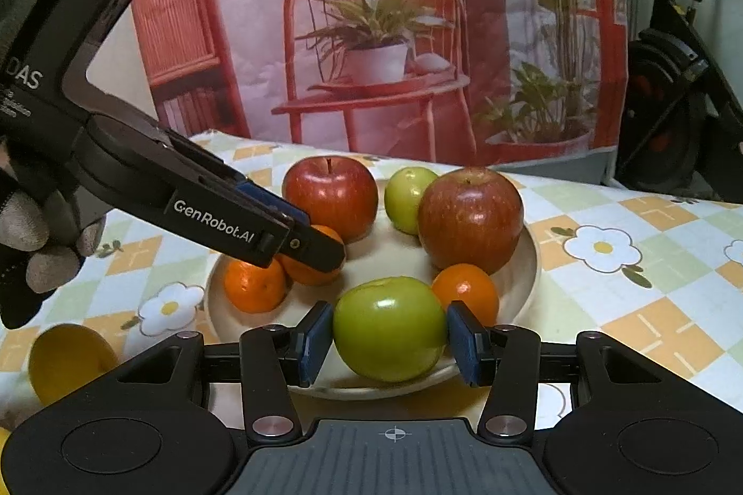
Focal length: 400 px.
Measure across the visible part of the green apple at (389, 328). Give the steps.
Physical size ≈ 3.8 cm
Edges: (389, 277), (389, 382)
Size in the image = 382 - 277 = 105 px
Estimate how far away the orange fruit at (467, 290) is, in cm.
19.1
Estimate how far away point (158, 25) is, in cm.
67.8
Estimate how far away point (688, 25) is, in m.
0.74
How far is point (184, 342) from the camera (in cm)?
8.3
